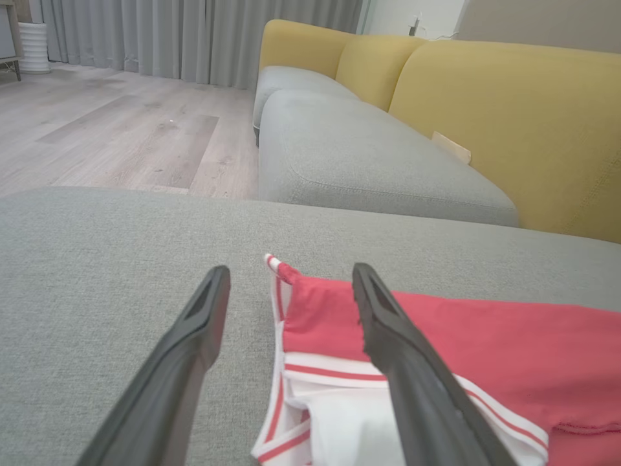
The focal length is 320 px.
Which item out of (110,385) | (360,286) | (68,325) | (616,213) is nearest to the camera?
(360,286)

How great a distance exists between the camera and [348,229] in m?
0.38

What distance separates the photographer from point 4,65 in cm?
223.4

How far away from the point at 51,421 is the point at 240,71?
12.342ft

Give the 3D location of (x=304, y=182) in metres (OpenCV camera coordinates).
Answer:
(-0.013, -0.101, 0.633)

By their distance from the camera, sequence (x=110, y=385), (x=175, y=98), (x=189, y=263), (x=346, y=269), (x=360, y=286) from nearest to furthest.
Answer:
(x=360, y=286) < (x=110, y=385) < (x=189, y=263) < (x=346, y=269) < (x=175, y=98)

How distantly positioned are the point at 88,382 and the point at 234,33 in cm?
374.6

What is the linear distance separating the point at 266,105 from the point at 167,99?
140.8cm

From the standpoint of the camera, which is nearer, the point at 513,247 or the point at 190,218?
the point at 190,218

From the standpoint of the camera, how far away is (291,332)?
0.21m

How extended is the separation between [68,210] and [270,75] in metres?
1.97

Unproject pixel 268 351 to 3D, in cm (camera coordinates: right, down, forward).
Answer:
(-2.8, 7.9, 20.6)

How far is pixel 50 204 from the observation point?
0.33 metres

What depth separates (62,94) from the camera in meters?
2.01

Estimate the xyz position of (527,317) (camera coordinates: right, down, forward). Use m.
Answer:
(0.181, 0.071, 0.269)

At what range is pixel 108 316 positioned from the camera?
0.20 m

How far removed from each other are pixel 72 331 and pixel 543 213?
879 mm

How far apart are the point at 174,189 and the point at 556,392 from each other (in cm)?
121.0

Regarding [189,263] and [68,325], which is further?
[189,263]

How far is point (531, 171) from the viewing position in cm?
78.0

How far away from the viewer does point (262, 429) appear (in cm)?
16.4

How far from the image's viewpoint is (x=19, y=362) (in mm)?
166

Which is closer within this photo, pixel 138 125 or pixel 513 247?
pixel 513 247
